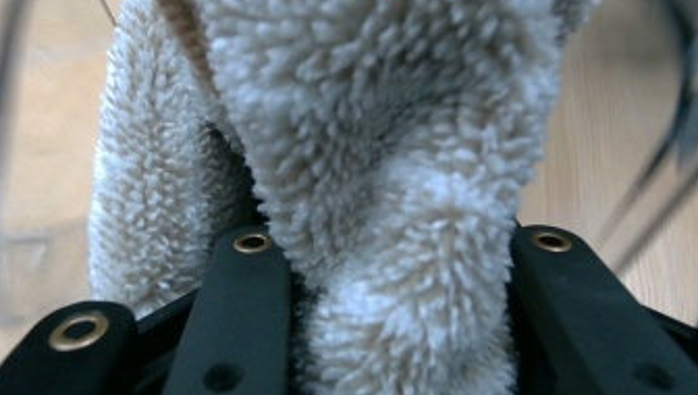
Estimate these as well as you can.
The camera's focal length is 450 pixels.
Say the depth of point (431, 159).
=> The camera is 6.4 cm from point (431, 159).
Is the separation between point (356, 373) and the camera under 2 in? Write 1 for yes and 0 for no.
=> 0
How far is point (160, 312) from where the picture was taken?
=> The camera is 7.4 cm from point (160, 312).
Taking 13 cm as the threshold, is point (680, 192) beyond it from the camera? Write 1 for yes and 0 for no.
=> 1
